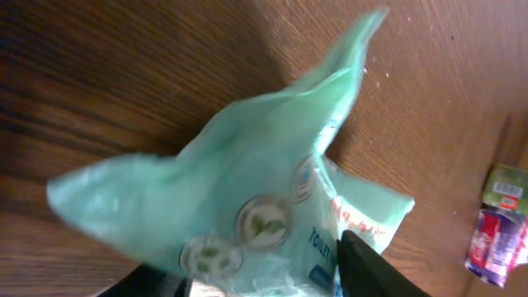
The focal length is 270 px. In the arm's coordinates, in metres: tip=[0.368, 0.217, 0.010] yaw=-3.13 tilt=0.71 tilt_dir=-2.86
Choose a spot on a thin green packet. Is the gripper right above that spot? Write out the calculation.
Thin green packet: pixel (217, 213)
Spot straight below the gripper: (261, 245)
Error right in the picture ≈ -0.019 m
Error up in the picture ≈ 0.020 m
Picture right, in the arm's axes = (cos(yaw), sin(yaw)) = (cos(-3.13), sin(-3.13)) = (-1.000, -0.012)
Picture up, in the arm's axes = (-sin(yaw), cos(yaw)) = (0.012, -1.000)
Move = error right × picture right + error up × picture up = -0.019 × (-1.000, -0.012) + 0.020 × (0.012, -1.000) = (0.019, -0.020) m
New position = tip + move = (0.368, 0.217) + (0.019, -0.020) = (0.387, 0.197) m
Distance to move = √(0.019² + (-0.020)²) = 0.028 m
Lined up (within 0.02 m)? 0.028 ≥ 0.02, so no
